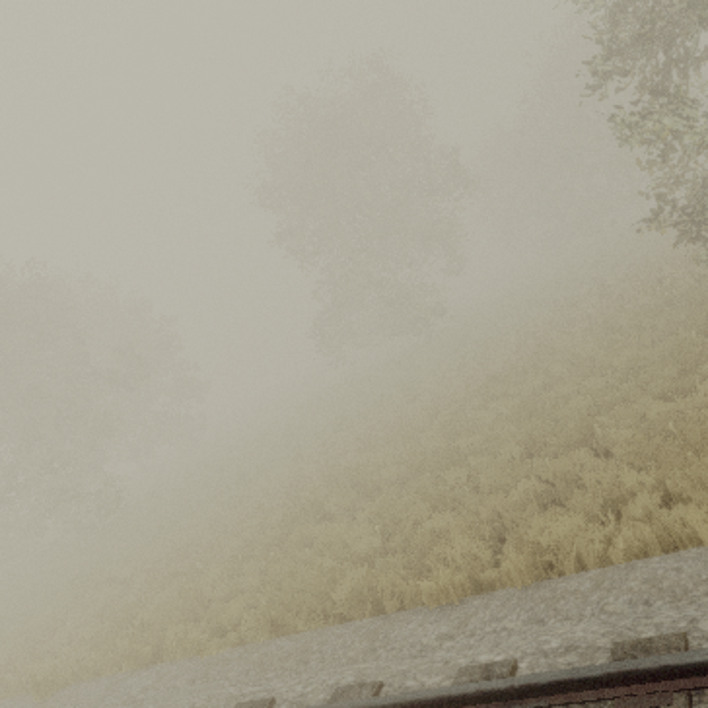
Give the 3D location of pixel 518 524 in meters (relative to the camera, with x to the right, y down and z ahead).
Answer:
(2.34, 2.37, 8.60)

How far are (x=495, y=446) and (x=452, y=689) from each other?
22.8 ft

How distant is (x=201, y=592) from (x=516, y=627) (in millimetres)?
7458

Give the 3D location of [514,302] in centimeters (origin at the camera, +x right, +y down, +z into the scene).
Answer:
(877, -282, 3268)

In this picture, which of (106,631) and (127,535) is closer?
(106,631)

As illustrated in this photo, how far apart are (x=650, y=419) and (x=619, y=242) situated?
96.3ft

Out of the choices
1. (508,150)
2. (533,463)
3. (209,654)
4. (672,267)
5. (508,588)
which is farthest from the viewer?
(508,150)

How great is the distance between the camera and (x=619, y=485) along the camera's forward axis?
7.84 m

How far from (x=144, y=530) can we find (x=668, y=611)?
20533mm

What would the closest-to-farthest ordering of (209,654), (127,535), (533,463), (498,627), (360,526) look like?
(498,627) → (209,654) → (533,463) → (360,526) → (127,535)

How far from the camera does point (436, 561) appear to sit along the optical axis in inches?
336

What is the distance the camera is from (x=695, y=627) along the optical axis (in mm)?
4399

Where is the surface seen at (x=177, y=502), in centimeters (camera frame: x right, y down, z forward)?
(-657, 565, 2505)

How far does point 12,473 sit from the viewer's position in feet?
78.8

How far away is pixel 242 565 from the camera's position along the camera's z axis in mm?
13246

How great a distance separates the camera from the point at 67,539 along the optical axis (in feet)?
98.1

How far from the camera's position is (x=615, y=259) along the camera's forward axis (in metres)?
29.7

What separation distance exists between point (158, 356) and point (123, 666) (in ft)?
96.0

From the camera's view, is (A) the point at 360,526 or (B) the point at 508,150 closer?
(A) the point at 360,526

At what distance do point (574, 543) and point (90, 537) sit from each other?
24.4 meters

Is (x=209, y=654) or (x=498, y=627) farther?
(x=209, y=654)

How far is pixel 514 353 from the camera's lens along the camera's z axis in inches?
780

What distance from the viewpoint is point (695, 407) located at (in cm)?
904
